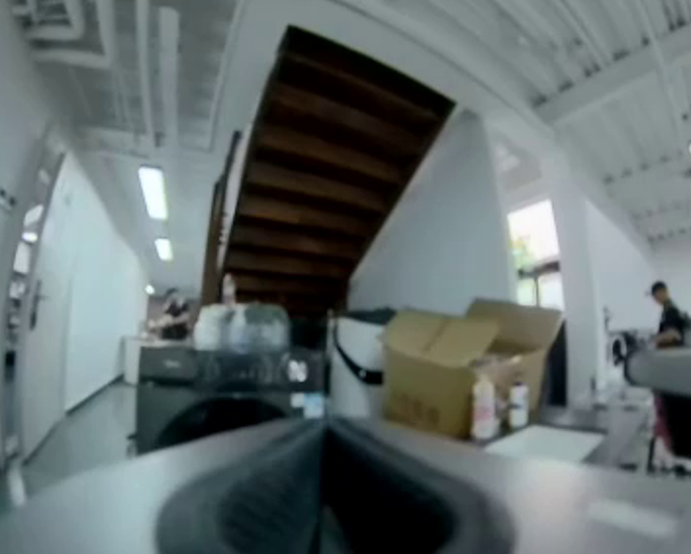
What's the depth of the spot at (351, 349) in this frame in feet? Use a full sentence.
The picture puts the spot at (351, 349) at a depth of 6.2 ft.
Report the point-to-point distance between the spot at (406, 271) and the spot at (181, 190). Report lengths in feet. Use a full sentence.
The real-world distance between the spot at (406, 271) and the spot at (181, 190) is approximately 8.3 ft.
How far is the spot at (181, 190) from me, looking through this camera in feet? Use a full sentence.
From where the picture was taken, the spot at (181, 190) is about 9.4 ft away.
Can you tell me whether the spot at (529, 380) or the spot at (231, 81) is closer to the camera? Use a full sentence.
Of the spot at (529, 380) and the spot at (231, 81), the lower depth value goes to the spot at (529, 380).
